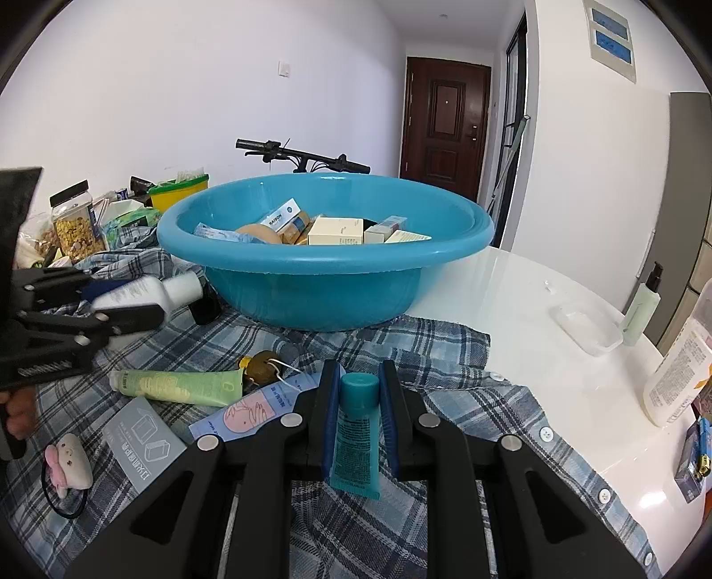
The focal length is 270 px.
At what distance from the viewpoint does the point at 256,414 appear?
15.1 cm

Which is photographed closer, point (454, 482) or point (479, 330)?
point (454, 482)

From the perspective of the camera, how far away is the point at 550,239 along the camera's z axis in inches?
45.97

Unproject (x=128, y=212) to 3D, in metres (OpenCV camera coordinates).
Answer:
(-0.462, -0.174, 0.396)

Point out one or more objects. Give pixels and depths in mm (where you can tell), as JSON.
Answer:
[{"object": "teal tube", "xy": [356, 440], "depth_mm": 106}, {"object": "plaid shirt", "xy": [401, 356]}, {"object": "blue basin", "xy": [325, 267], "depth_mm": 135}]

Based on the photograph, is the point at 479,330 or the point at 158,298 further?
the point at 479,330

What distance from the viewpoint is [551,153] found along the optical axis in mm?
950

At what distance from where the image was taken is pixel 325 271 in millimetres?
136

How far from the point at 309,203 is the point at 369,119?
7.715ft

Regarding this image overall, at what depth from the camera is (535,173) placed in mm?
1045

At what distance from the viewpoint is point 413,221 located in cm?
34.8

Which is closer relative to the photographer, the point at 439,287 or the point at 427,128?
the point at 439,287

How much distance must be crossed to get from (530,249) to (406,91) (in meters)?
3.137

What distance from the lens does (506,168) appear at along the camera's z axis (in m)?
2.100

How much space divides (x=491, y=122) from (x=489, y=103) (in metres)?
0.356

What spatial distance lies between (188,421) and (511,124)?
278.8 cm

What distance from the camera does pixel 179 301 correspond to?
169mm

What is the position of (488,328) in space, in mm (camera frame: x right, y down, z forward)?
(135, 31, 252)
